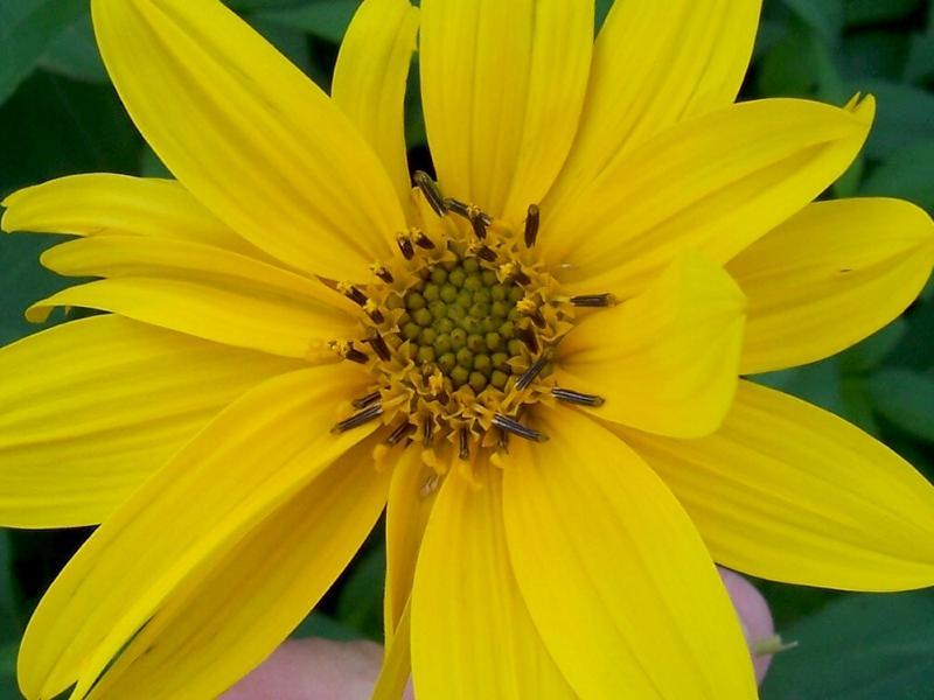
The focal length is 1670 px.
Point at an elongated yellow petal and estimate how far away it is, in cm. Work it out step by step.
Position in the image: (702, 191)
Edges: (548, 259), (872, 112)
Span in the image = sqrt((872 - 548)**2 + (259 - 112)**2) = 356 px
Real span ~ 2.6 cm
Distance = focal length * real span / span in the image = 1670 * 2.6 / 356 = 12.2 cm
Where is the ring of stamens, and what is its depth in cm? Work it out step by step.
Position in the image: (459, 329)
Edges: (443, 439), (478, 208)
Span in the image = sqrt((478 - 443)**2 + (439 - 208)**2) = 234 px
Real span ~ 1.9 cm
Distance = focal length * real span / span in the image = 1670 * 1.9 / 234 = 13.6 cm
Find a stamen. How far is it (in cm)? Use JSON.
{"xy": [517, 428], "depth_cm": 12.8}
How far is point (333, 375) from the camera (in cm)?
13.2
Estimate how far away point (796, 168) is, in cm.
12.0
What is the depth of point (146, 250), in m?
0.128
